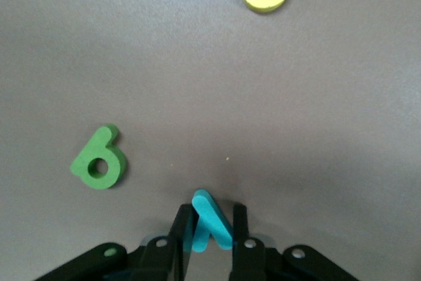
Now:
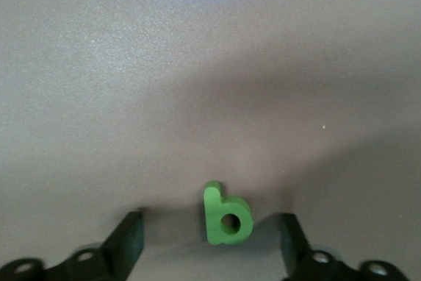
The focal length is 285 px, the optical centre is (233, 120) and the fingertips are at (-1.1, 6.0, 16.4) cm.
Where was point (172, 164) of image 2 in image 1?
[96, 87]
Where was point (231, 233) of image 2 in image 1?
[92, 176]
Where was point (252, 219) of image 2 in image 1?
[117, 178]
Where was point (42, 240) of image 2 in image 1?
out of view
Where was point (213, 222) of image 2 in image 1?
[87, 155]
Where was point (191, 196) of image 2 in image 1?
[89, 123]
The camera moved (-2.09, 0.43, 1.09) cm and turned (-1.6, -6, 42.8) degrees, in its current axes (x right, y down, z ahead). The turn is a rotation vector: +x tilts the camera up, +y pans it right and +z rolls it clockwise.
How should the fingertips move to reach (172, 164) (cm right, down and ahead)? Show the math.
In image 1: (96, 87)
Lens distortion: small
Corrected for the turn = (96, 87) rotated by (1.6, 6, -42.8) degrees = (139, 168)
Disparity in x = 139 - 172 = -33 px
Pixels from centre = 139 - 233 = -94 px
Depth = (focal length * move right - pixels from centre * move ahead) / disparity = (285 * (-2.09) - (-94) * 1.09) / (-33) = (-595.65 - (-102.46)) / (-33) = -493.19 / (-33) = 14.9 cm
Right of the camera = (x - centre x) * depth / focal length = (172 - 233) * 14.9 / 285 = -3.2 cm
Down from the camera = (y - centre y) * depth / focal length = (164 - 120) * 14.9 / 285 = 2.3 cm
From the fingertips = (right, down, depth) - fingertips = (-3.2, 2.3, 14.9) - (-1.1, 6.0, 16.4) = (-2.1, -3.7, -1.5) cm
Would the fingertips close on that exact spot? no
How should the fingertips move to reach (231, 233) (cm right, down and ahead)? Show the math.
In image 1: (92, 176)
Lens distortion: small
Corrected for the turn = (92, 176) rotated by (1.6, 6, -42.8) degrees = (194, 234)
Disparity in x = 194 - 231 = -37 px
Pixels from centre = 194 - 233 = -39 px
Depth = (focal length * move right - pixels from centre * move ahead) / disparity = (285 * (-2.09) - (-39) * 1.09) / (-37) = (-595.65 - (-42.51)) / (-37) = -553.14 / (-37) = 14.9 cm
Right of the camera = (x - centre x) * depth / focal length = (231 - 233) * 14.9 / 285 = -0.1 cm
Down from the camera = (y - centre y) * depth / focal length = (233 - 120) * 14.9 / 285 = 5.9 cm
From the fingertips = (right, down, depth) - fingertips = (-0.1, 5.9, 14.9) - (-1.1, 6.0, 16.4) = (1.0, -0.1, -1.5) cm
Would the fingertips close on that exact spot? yes
